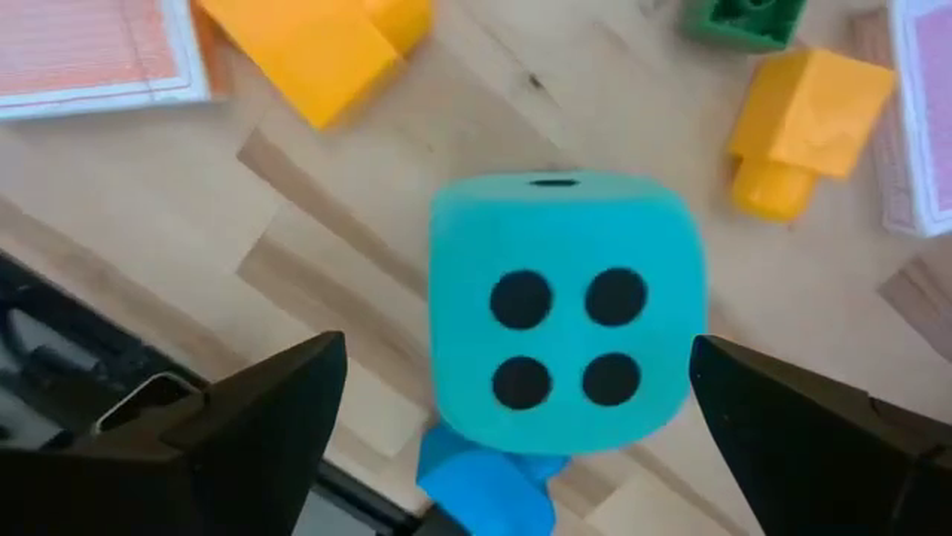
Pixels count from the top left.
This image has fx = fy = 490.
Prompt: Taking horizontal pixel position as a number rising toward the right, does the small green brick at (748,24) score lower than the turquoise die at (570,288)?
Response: no

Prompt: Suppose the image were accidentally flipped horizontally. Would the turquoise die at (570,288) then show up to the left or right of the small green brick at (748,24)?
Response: right

